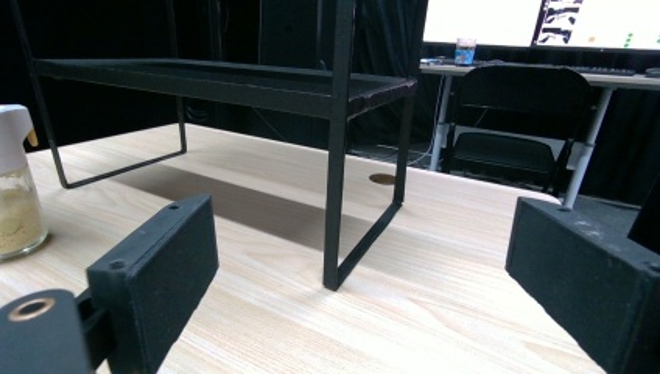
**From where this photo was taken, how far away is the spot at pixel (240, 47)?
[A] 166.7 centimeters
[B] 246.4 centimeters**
B

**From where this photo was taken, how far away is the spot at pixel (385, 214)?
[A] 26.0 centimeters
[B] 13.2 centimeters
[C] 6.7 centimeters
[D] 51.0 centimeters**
D

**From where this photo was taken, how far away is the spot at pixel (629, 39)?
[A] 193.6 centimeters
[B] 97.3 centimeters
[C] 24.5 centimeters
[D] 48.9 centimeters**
A

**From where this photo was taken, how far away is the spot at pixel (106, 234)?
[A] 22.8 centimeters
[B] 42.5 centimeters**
B

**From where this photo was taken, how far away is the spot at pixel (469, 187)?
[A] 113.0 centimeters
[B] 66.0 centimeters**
B

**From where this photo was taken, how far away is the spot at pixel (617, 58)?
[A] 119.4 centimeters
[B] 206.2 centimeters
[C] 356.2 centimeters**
B

